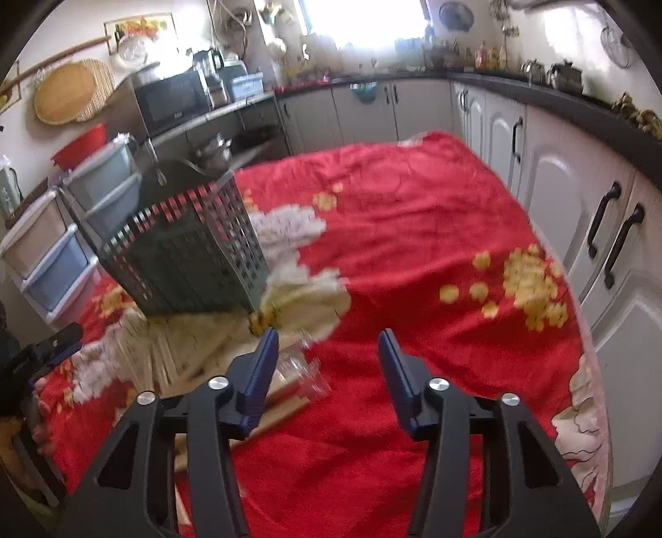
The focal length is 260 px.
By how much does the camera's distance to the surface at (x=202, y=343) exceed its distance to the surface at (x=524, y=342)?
Roughly 70 mm.
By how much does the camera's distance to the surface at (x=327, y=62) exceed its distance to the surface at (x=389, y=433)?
Roughly 1482 mm.
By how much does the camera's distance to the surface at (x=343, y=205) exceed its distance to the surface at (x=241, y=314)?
Roughly 105 mm.
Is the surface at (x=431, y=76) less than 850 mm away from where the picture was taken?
No.
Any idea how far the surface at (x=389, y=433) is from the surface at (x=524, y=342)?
Roughly 120 mm.
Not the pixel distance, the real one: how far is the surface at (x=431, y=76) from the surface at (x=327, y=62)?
Roughly 969 mm.
